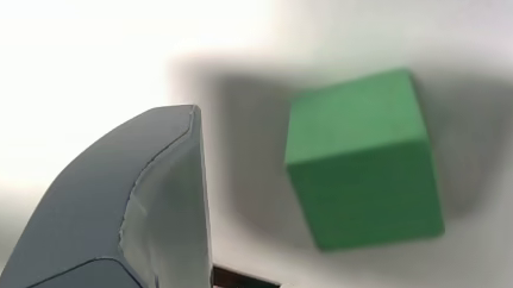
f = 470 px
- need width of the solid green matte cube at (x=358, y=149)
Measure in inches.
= 1.5
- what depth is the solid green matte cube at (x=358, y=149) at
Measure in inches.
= 5.1
